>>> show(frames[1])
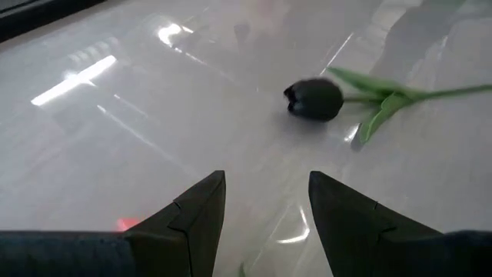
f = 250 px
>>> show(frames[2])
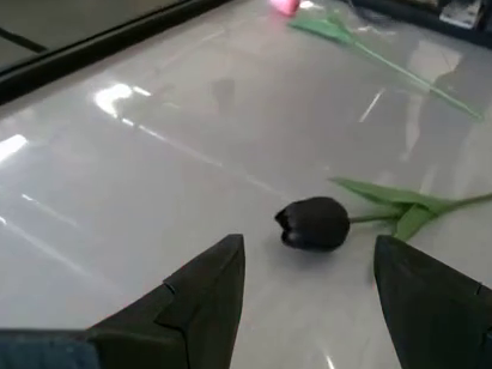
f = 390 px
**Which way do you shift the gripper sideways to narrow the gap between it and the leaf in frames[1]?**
right

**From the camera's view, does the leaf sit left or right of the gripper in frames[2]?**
right

